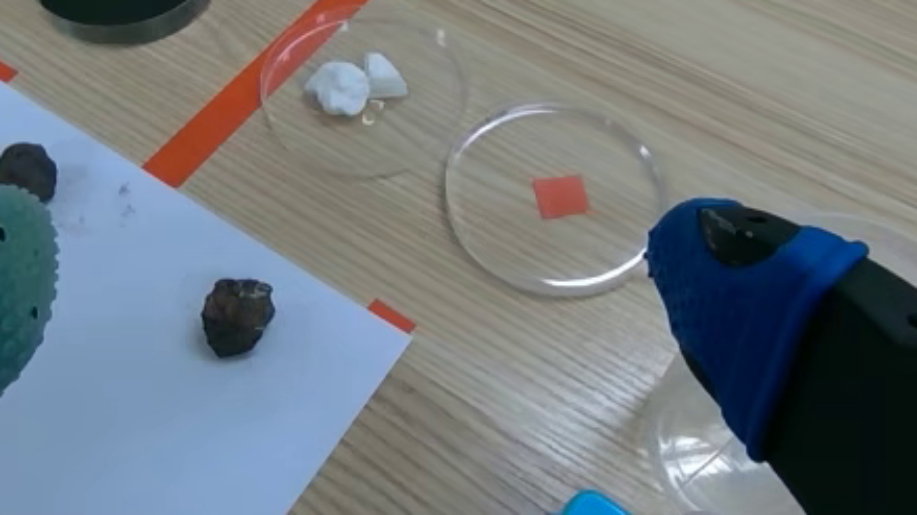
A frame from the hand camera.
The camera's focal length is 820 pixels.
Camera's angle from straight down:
29 deg
